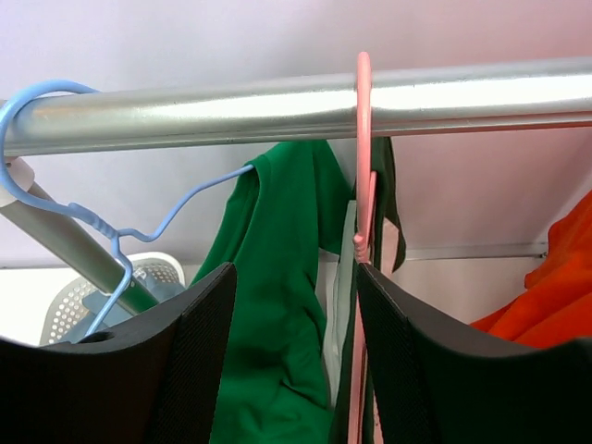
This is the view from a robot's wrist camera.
> Teleop check — nudging the hand 10 mm forward, would it still be short of the rod seen at (278, 103)? Format: JSON
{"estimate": true}
> how much to nudge the hand left or right for the rod seen at (278, 103)
[mm] Format: JSON Count right as positive.
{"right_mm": -6}
